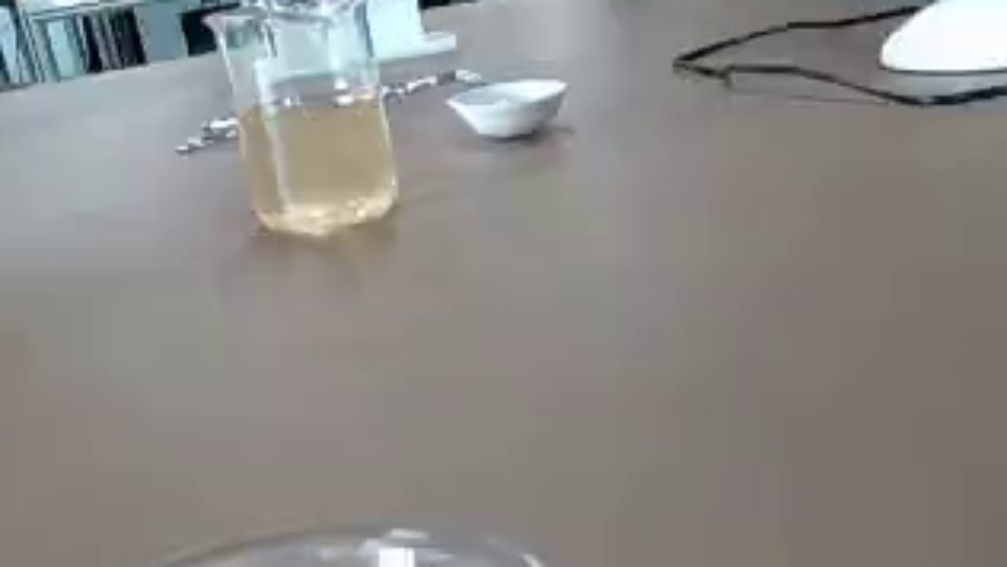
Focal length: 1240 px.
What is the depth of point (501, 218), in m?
0.552
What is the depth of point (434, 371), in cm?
38.3
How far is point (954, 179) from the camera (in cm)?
49.8
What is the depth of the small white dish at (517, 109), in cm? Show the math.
Physical span ~ 6.0 cm
Edges: (454, 109), (559, 109)
Apparent span = 559 - 454 = 105 px
Depth = focal length * physical span / apparent span = 1240 * 6.0 / 105 = 70.9 cm
